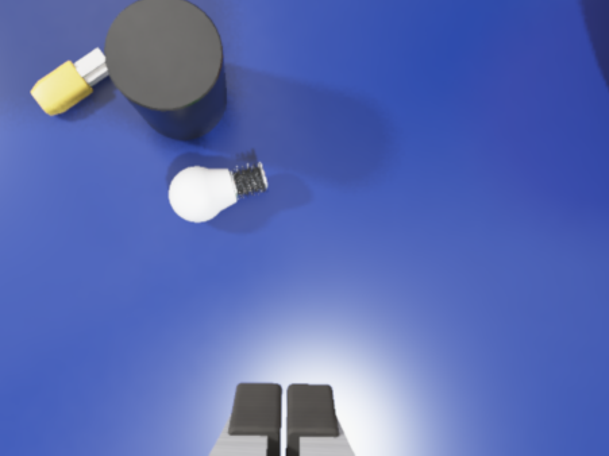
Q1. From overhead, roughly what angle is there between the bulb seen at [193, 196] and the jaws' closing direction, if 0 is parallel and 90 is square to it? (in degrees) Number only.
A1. 16

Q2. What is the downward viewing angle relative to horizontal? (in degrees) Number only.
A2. 83

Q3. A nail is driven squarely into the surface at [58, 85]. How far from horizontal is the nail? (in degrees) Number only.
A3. 90

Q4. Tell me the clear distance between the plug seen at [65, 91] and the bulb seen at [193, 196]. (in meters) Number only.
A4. 0.063

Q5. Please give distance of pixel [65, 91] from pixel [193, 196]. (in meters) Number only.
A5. 0.085

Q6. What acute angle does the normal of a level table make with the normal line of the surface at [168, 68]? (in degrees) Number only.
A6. 0

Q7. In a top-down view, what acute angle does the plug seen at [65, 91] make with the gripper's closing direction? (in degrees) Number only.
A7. 38

